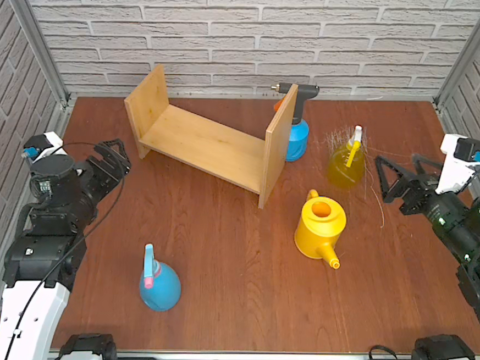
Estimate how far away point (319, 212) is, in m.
0.858
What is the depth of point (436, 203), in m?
0.607
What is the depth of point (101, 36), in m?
1.100
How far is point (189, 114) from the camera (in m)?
1.084
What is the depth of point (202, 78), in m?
1.220
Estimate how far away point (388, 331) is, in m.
0.818
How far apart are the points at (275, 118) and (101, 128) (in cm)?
60.0
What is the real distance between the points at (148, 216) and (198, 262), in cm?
17.5
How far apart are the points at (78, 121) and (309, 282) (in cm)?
78.0
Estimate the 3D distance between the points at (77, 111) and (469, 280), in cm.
106.0
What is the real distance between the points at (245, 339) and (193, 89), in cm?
73.1
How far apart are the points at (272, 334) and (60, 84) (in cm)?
91.8
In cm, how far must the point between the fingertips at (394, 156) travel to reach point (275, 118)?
22.8
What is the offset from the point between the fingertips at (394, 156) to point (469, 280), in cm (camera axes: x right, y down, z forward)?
3.0, 15.5, -17.1
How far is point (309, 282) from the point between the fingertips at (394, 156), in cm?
35.7
